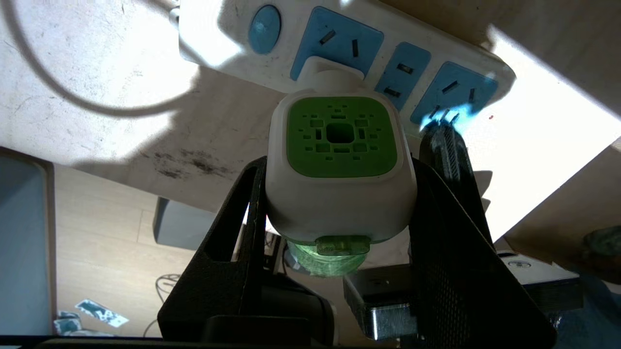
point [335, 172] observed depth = 4 inches
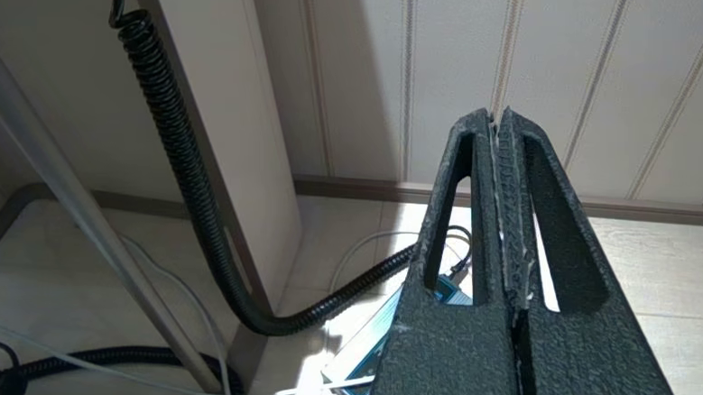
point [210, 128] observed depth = 22 inches
